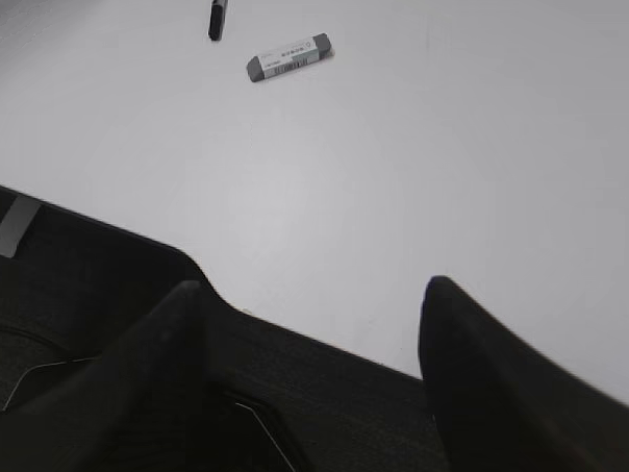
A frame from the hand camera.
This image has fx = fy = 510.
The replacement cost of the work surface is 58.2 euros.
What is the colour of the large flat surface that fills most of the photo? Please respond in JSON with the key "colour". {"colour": "white"}
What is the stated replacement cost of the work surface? The stated replacement cost of the work surface is 58.2 euros.
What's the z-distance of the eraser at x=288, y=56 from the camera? Its depth is about 37.0 centimeters.
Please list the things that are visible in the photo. The photo shows an eraser, part of a slim dark object, a flat tabletop, dark gripper fingers and some cables.
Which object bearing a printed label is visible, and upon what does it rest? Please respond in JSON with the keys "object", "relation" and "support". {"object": "eraser", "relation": "on", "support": "flat tabletop"}
